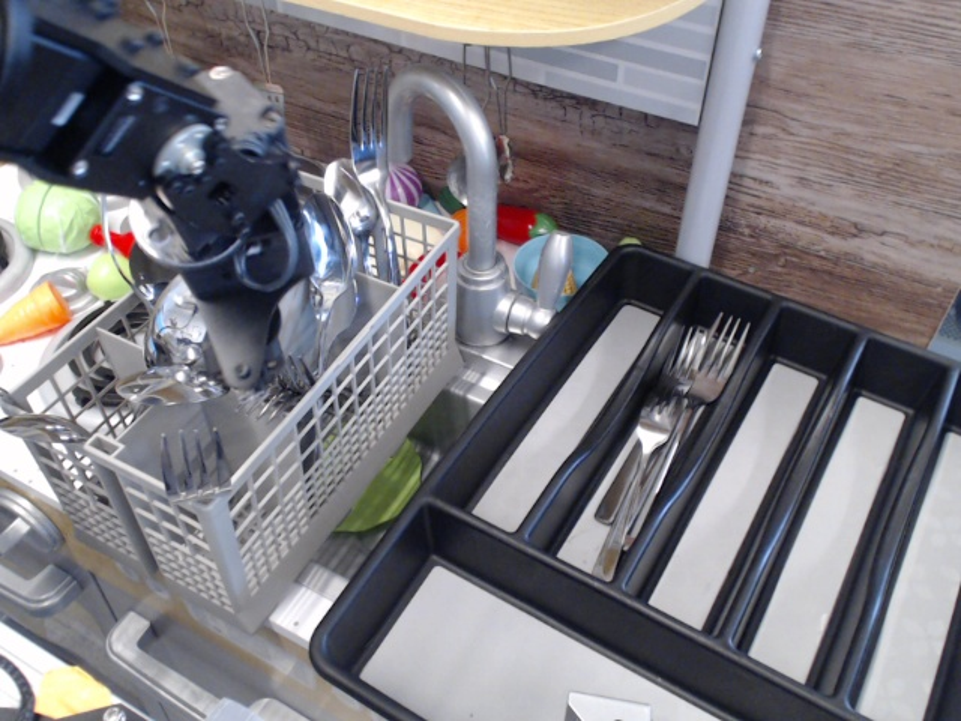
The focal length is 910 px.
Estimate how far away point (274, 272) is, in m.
0.340
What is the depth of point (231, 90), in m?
0.280
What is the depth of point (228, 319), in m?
0.342
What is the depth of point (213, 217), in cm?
27.1
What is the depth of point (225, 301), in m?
0.344
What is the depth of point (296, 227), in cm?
31.1
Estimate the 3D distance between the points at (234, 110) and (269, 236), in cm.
4.6
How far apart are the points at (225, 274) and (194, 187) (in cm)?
8.1
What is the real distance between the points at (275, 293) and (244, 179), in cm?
8.2
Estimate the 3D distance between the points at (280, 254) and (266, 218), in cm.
2.0
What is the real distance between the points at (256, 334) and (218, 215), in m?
0.077
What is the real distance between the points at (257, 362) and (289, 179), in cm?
7.7
